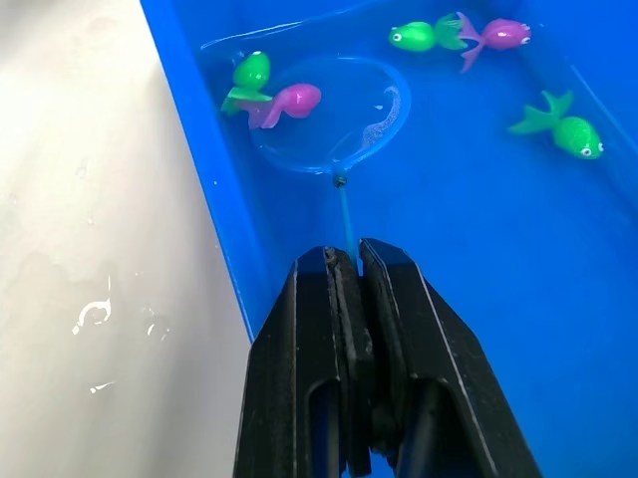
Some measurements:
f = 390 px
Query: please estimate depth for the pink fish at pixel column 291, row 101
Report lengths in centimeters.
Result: 17.1 cm
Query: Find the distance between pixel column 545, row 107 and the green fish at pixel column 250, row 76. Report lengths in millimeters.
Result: 144 mm
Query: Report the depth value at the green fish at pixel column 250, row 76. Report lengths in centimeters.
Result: 18.0 cm
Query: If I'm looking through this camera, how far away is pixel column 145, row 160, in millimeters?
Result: 217 mm
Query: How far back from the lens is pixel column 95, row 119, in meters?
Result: 0.232 m
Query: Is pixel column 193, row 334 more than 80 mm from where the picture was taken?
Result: Yes
